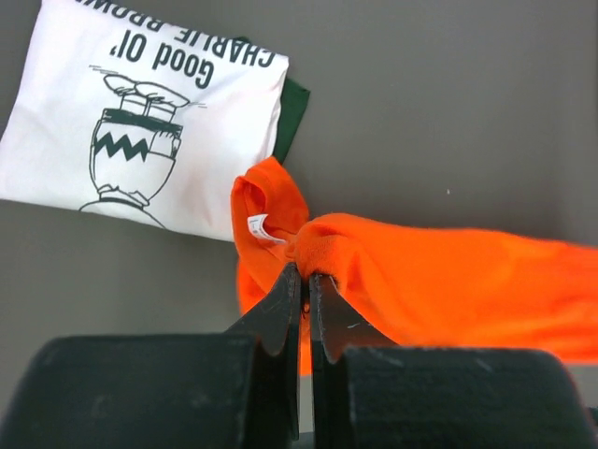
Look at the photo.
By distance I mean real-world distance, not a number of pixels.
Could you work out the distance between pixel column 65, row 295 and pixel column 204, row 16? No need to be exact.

approx. 34 centimeters

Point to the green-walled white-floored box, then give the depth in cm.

not found

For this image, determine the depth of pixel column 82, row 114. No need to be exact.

approx. 36 centimeters

